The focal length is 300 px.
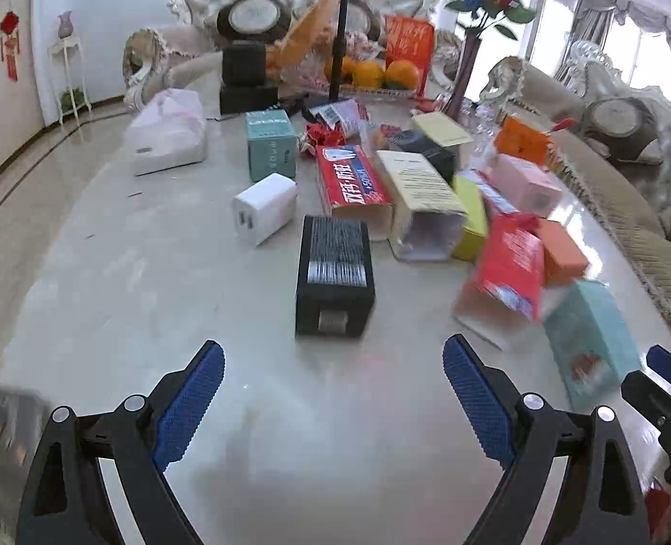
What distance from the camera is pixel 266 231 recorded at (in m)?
0.209

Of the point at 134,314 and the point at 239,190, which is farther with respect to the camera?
the point at 239,190

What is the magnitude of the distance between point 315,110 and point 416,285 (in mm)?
293

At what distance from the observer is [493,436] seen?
6.6cm

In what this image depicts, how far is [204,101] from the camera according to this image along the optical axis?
0.471 m

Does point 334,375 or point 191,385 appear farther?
point 334,375

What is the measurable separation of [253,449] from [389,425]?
0.070 m

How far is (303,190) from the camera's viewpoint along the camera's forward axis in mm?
272

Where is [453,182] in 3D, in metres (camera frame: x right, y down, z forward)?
(0.115, -0.087, 0.261)

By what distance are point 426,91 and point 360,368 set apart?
0.810m

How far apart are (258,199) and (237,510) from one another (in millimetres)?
186

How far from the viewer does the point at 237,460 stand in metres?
0.115

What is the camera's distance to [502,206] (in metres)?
0.245

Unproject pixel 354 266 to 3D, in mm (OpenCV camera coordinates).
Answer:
(10, -3, 153)

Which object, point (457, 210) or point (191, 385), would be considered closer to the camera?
point (191, 385)

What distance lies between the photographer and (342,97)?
46.4cm

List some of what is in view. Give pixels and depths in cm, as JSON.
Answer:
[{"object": "red box", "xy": [352, 180], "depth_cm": 22.3}, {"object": "white plastic bag", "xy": [166, 132], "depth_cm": 25.6}, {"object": "white charger box", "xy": [264, 209], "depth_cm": 19.3}, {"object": "black box", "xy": [336, 274], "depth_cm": 14.8}, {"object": "marble table", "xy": [142, 290], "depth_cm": 17.2}, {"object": "cream box", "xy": [422, 195], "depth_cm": 20.0}]

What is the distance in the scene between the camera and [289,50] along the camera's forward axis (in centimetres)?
48.7
